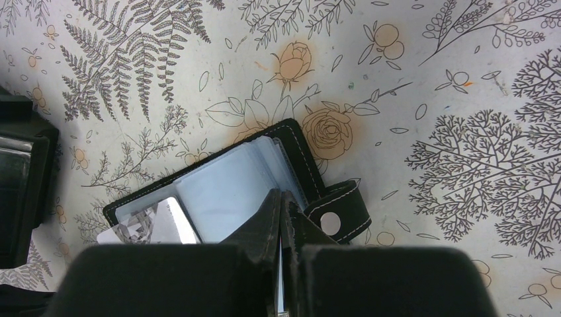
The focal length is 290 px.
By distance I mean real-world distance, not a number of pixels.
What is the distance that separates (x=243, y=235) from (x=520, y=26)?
0.130 metres

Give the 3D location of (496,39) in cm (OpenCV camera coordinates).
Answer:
(8.5, -4.9, 11.3)

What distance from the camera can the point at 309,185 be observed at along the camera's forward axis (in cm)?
14.8

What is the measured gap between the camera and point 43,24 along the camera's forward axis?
20.4cm

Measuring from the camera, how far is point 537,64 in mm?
110

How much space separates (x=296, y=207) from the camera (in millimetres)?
114

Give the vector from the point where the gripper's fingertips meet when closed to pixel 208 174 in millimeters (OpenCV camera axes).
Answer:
(-42, -11, 13)

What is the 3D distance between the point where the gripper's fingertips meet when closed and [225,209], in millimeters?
36

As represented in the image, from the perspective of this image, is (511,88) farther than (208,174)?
No

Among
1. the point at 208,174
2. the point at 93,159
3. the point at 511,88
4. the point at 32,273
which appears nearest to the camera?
the point at 511,88

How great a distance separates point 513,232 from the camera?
123 millimetres

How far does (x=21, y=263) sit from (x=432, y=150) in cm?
30.1

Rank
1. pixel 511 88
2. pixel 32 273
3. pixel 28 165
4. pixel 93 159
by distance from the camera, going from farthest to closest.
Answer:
pixel 32 273
pixel 93 159
pixel 28 165
pixel 511 88

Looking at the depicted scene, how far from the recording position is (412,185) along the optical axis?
0.135 m

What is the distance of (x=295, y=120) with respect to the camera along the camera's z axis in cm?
14.9

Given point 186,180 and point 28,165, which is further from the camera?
point 28,165

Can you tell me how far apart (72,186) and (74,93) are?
7.5 cm

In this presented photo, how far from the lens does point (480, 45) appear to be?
0.115 metres

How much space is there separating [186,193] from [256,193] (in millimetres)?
44

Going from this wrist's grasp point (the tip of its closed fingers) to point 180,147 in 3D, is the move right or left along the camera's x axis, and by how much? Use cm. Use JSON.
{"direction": "left", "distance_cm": 6.4}

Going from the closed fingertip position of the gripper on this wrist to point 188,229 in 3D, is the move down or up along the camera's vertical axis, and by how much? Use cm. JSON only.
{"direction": "down", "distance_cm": 2.3}

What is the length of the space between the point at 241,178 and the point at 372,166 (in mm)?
69

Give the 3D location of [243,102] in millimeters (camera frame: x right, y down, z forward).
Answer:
(-22, -33, 159)

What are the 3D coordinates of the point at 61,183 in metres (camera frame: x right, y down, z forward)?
(-0.181, 0.018, 0.232)

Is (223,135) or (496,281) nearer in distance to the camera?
(496,281)

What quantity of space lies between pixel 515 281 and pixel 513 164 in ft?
0.176

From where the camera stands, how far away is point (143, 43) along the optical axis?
0.175 meters
